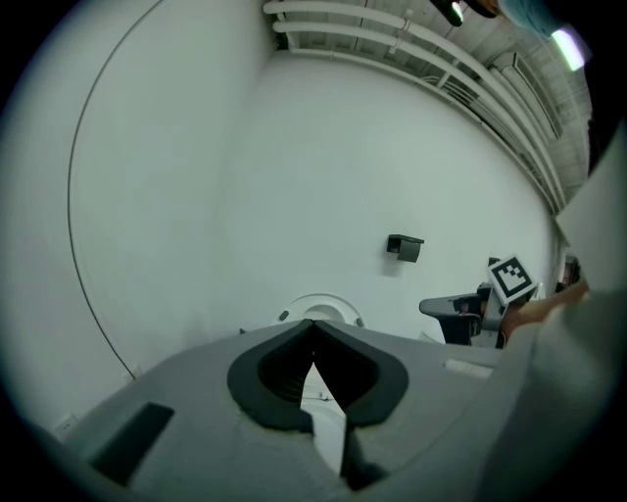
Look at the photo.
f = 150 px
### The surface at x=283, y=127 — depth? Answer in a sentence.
Along the camera's viewing axis, the surface at x=283, y=127 is 774 millimeters out.

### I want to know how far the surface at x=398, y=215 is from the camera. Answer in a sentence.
In this image, the depth of the surface at x=398, y=215 is roughly 810 millimeters.

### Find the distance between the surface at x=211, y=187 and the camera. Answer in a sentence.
The estimated depth of the surface at x=211, y=187 from the camera is 729 millimeters.

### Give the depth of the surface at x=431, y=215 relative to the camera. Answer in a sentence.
The surface at x=431, y=215 sits 810 millimeters from the camera.

